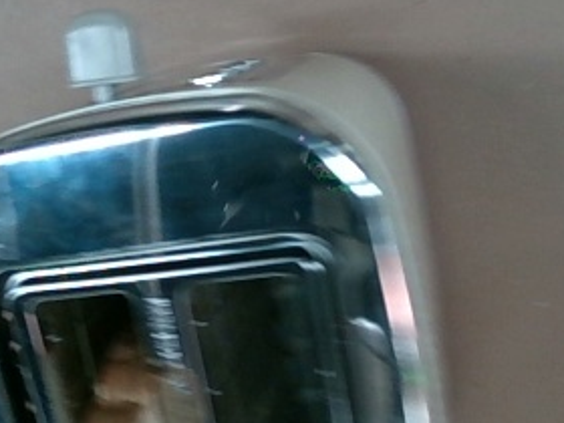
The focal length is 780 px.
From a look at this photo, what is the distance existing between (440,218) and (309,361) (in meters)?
0.181

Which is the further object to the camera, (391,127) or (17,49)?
(17,49)

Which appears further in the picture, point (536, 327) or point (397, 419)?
point (536, 327)

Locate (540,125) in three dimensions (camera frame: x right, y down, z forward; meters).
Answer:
(0.127, -0.042, 0.383)

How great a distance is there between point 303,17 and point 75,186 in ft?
0.633

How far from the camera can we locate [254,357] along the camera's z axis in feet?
0.836

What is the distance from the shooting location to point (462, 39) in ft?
1.240

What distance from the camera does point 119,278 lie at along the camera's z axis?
238mm

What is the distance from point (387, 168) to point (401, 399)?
7.3cm

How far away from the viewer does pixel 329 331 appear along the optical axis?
0.769 feet

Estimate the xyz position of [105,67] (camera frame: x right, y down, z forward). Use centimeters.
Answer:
(-6.2, -5.0, 27.2)

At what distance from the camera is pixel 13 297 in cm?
24.5

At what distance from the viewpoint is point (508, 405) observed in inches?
16.70

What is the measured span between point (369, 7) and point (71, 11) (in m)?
0.154

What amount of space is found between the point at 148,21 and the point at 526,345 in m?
0.260

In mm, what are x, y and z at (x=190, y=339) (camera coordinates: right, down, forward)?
(-29, 40, 245)

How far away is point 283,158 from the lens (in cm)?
22.0

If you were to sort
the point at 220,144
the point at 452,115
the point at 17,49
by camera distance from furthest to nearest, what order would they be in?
the point at 17,49
the point at 452,115
the point at 220,144

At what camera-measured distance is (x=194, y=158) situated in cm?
22.3

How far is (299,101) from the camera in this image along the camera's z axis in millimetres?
229

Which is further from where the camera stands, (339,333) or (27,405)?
(27,405)

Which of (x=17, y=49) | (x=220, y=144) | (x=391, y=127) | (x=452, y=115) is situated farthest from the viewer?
(x=17, y=49)

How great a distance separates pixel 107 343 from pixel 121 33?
0.353 ft
